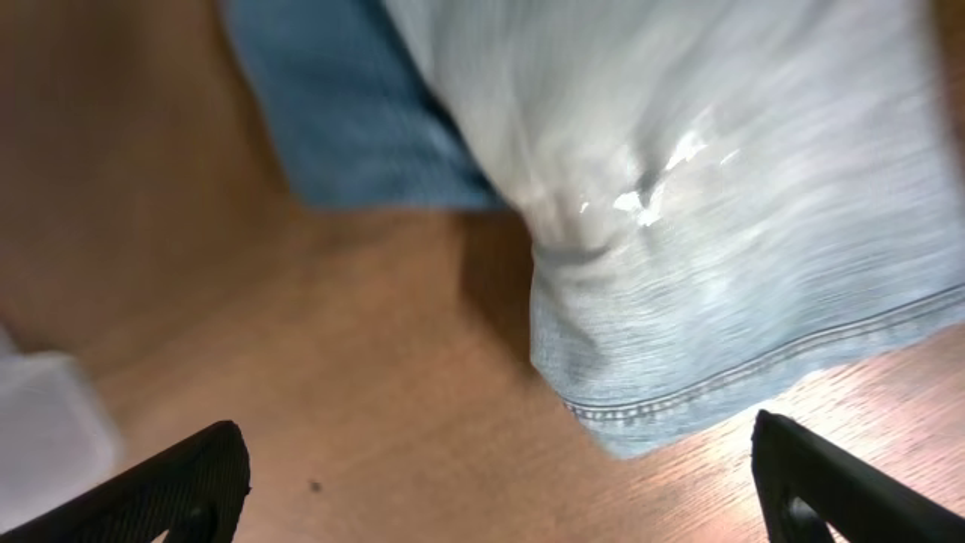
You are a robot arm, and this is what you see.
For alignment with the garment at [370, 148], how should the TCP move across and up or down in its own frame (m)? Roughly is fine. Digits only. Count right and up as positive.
(-0.05, 0.03)
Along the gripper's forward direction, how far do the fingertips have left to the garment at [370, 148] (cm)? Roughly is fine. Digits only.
13
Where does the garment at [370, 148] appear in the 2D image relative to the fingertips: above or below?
above
